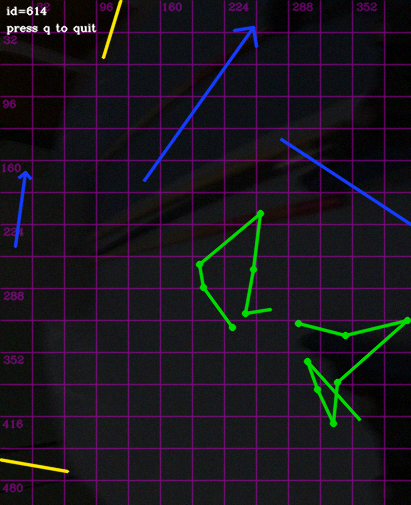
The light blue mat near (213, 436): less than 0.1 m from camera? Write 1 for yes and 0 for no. 0
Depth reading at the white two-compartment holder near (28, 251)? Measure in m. I'd estimate 0.255 m.
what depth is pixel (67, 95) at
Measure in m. Its depth is about 2.307 m.
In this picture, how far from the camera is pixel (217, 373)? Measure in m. 0.158 m or so.
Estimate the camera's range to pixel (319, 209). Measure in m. Around 0.122 m.
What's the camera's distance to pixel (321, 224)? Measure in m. The camera is 0.124 m from pixel (321, 224).
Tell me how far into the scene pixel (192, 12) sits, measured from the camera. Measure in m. Approximately 0.218 m.
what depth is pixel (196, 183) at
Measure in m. 0.175 m or so.
